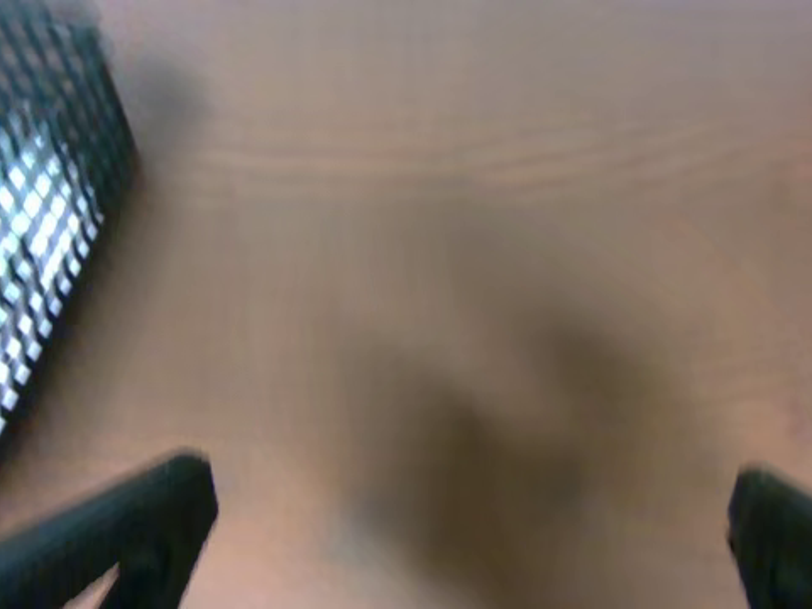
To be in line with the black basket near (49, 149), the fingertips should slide 20 cm to the left.
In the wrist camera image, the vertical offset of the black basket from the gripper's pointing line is 3 cm up.
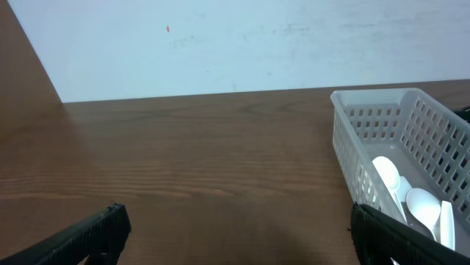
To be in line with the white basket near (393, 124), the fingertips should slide 25 cm to the right.
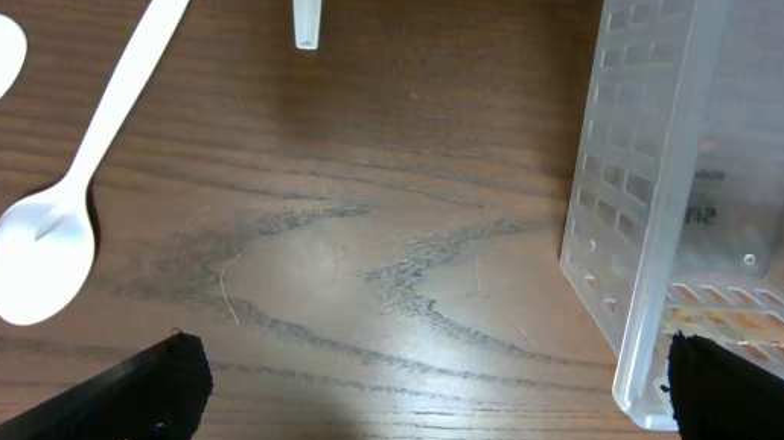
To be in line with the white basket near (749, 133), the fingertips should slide 14 cm to the right.
